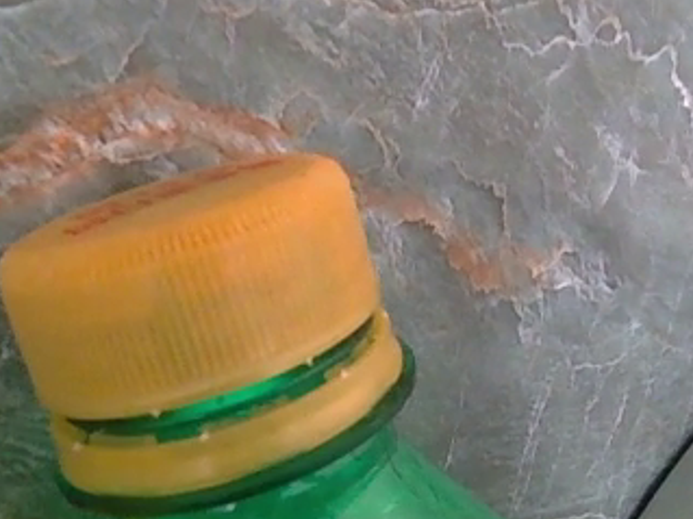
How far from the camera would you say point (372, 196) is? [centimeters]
About 10.6 cm.
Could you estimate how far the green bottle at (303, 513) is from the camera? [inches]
Close to 2.8 in.
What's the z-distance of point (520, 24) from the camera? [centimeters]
I'd say 11.4 cm.
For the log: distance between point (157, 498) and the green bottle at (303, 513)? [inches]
~0.5 in
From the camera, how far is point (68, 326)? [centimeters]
It's 6.5 cm away.
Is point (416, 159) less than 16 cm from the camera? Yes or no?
Yes.
